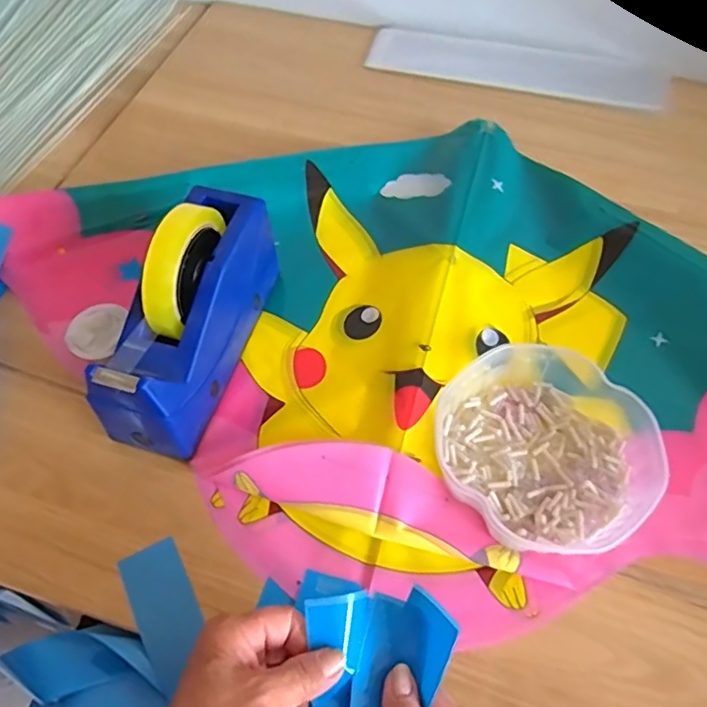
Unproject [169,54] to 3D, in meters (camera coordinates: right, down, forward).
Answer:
(-0.241, -0.393, 0.765)

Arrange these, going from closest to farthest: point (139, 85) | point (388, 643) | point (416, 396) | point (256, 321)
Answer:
1. point (388, 643)
2. point (416, 396)
3. point (256, 321)
4. point (139, 85)

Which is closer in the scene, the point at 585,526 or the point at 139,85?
the point at 585,526

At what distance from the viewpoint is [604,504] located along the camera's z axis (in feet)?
1.379

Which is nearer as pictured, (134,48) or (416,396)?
(416,396)

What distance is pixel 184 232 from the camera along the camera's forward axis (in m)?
0.407

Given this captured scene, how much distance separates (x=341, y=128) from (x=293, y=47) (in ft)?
0.491

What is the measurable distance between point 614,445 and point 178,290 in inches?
13.85

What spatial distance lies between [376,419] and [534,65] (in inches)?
21.96

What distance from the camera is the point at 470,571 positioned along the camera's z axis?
0.409 meters

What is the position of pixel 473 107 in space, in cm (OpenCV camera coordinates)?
(14.9, -30.7, 72.6)

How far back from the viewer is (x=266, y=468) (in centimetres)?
42.0

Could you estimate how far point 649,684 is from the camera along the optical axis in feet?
1.219

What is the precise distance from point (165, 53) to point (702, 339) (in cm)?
72.2

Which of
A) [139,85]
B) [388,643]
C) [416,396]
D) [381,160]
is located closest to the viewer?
[388,643]

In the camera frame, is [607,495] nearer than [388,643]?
No

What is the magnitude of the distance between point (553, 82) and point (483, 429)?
1.708 ft

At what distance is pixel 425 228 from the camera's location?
57.3 centimetres

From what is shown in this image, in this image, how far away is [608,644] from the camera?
15.08 inches

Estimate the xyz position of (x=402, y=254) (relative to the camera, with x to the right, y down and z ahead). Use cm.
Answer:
(4.7, -9.5, 55.9)

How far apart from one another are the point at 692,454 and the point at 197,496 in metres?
0.388

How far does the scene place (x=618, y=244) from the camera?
560mm

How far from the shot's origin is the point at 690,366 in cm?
49.9
